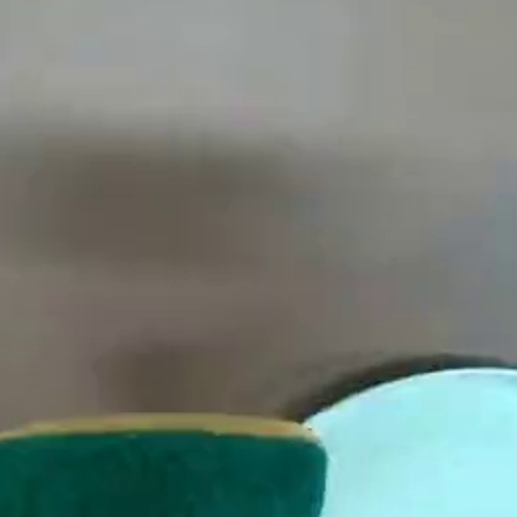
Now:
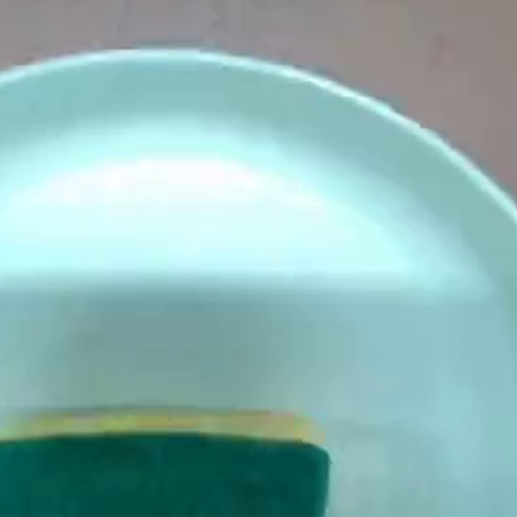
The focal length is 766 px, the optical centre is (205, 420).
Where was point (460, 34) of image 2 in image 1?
out of view
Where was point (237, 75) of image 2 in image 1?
out of view
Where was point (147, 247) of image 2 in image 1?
[447, 443]
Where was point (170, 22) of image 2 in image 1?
[480, 324]
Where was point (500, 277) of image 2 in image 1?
out of view
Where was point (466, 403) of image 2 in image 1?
out of view
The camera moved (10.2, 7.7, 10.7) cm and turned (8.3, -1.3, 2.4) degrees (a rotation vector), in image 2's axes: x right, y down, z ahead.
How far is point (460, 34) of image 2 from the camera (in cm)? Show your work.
In image 1: out of view, so can't triangulate
Depth ~ 14.6 cm
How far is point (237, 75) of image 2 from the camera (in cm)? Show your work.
In image 1: out of view, so can't triangulate
Depth ~ 13.1 cm
